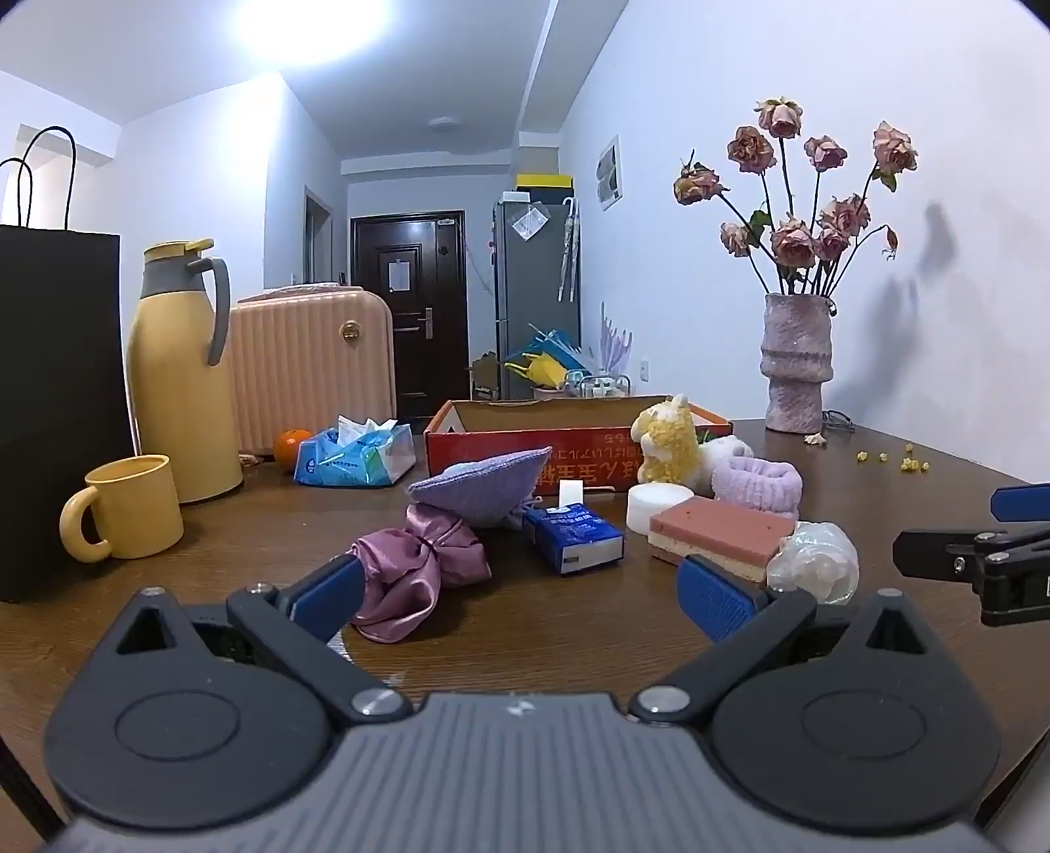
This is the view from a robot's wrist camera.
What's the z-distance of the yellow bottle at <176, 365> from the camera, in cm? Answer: 44.8
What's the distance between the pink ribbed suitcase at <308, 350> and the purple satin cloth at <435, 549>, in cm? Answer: 46.1
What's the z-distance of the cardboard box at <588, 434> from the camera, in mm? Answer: 498
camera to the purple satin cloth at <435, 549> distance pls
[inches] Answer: 11.9
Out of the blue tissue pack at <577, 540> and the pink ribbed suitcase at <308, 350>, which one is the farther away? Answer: pink ribbed suitcase
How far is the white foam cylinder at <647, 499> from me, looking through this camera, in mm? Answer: 407
